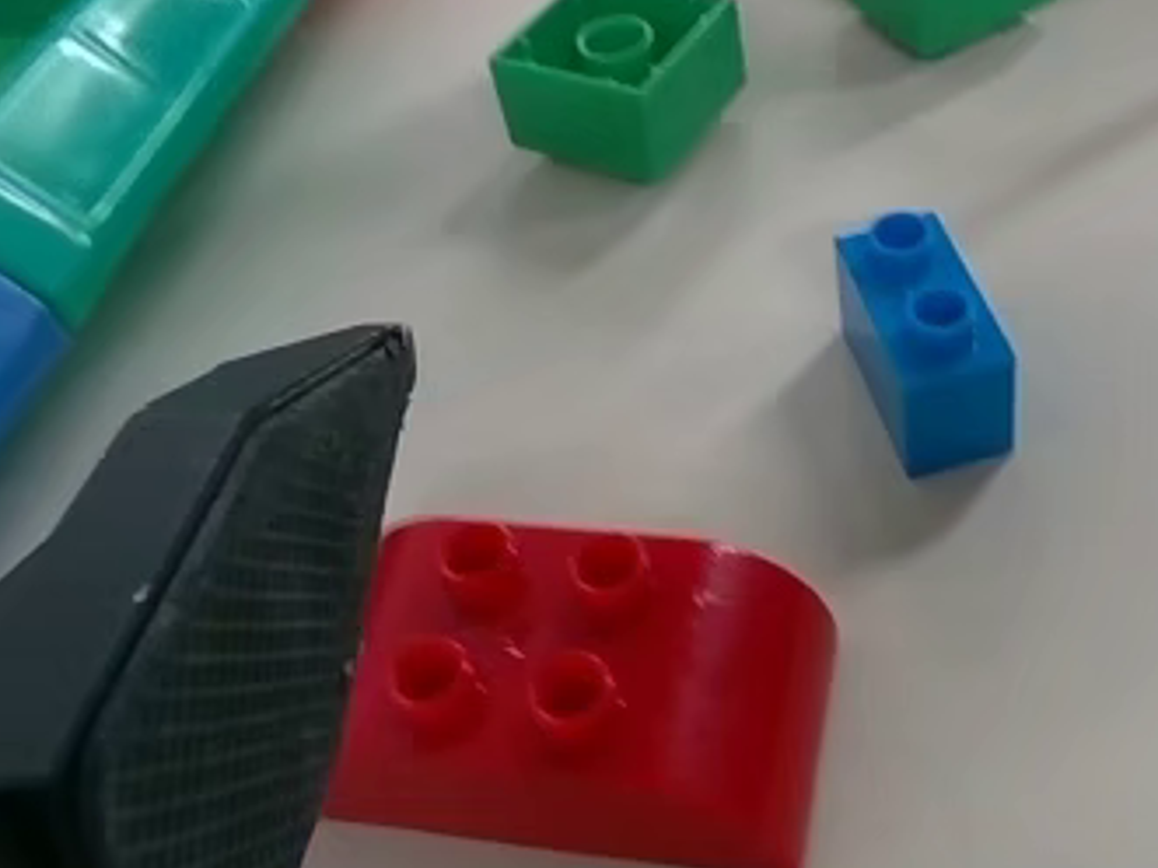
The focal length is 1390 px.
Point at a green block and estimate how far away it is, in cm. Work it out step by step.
Pixel: (624, 71)
Opposite edges: (500, 52), (730, 98)
Apparent size = sqrt((730 - 500)^2 + (98 - 52)^2) = 235 px
Real size ≈ 4.0 cm
Distance from the camera = focal length * real size / apparent size = 1390 * 4.0 / 235 = 23.7 cm
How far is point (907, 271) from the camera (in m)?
0.18
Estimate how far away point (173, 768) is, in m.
0.06
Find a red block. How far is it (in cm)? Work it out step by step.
Pixel: (572, 691)
Opposite edges: (563, 850), (607, 534)
Apparent size = sqrt((607 - 563)^2 + (850 - 534)^2) = 319 px
Real size ≈ 3.3 cm
Distance from the camera = focal length * real size / apparent size = 1390 * 3.3 / 319 = 14.4 cm
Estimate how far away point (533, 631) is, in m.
0.15
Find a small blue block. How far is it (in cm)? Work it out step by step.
Pixel: (921, 327)
Opposite edges: (874, 224), (981, 460)
Apparent size = sqrt((981 - 874)^2 + (460 - 224)^2) = 259 px
Real size ≈ 3.5 cm
Distance from the camera = focal length * real size / apparent size = 1390 * 3.5 / 259 = 18.8 cm
